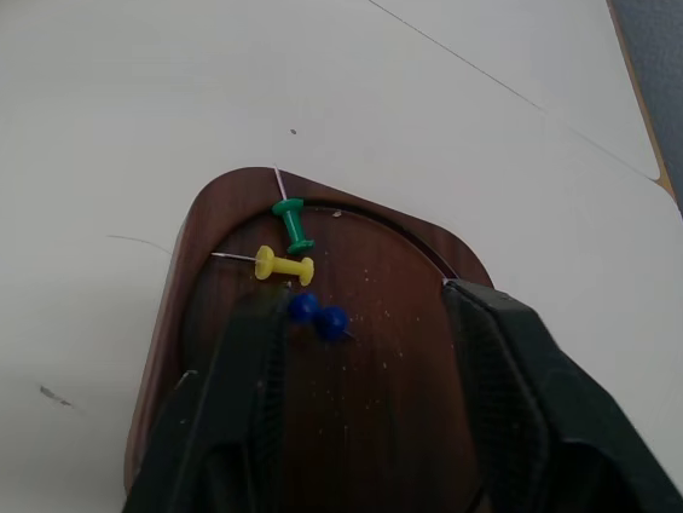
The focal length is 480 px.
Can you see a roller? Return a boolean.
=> False
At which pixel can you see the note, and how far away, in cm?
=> I can't find the note in this picture.
